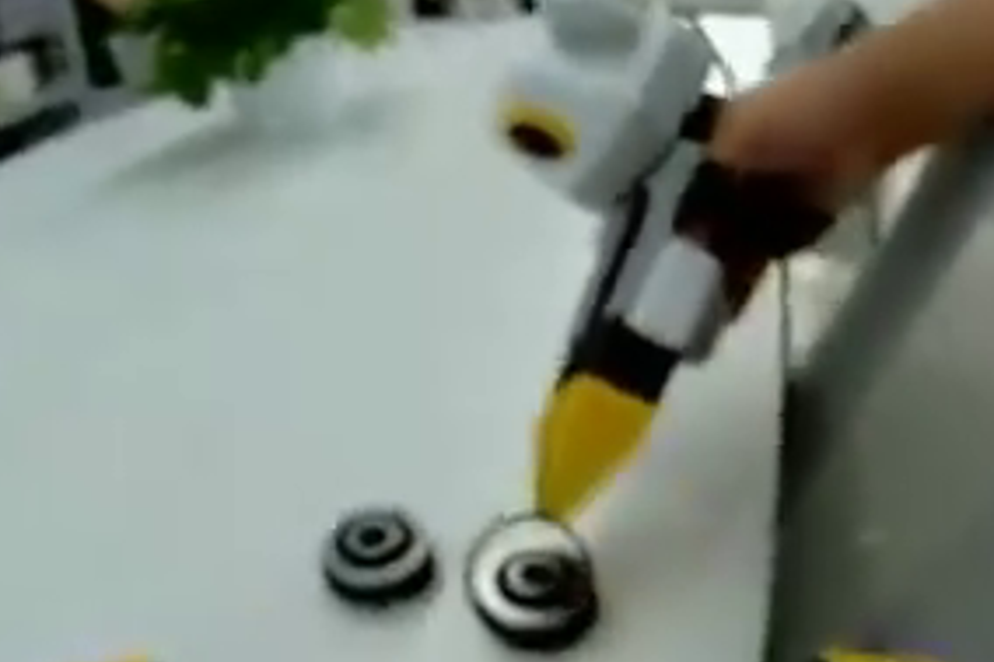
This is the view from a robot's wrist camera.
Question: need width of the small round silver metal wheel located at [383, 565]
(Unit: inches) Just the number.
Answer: 1.7

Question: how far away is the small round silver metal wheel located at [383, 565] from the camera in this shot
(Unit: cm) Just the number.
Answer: 26.6

